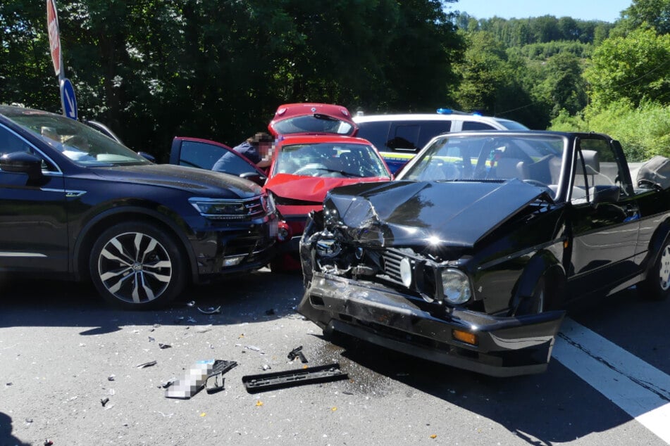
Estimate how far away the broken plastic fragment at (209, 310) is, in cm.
541.4
